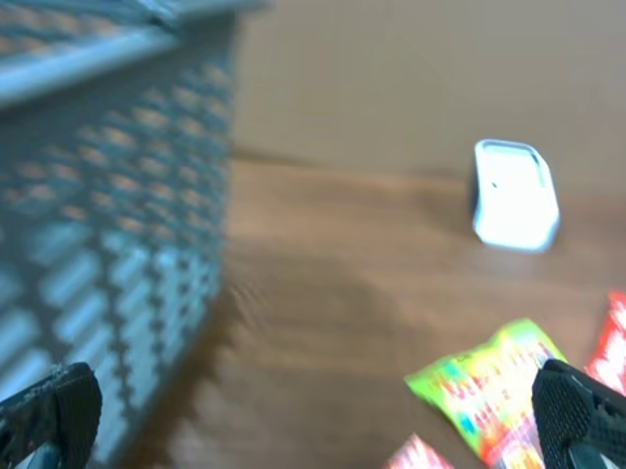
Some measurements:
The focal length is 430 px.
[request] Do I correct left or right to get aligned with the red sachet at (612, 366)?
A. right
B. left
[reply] A
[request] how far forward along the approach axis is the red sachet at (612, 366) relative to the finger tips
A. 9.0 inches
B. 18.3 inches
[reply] A
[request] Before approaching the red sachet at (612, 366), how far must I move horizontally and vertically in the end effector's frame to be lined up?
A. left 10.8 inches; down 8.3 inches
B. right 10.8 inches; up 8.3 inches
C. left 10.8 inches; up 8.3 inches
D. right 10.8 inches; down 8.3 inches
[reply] D
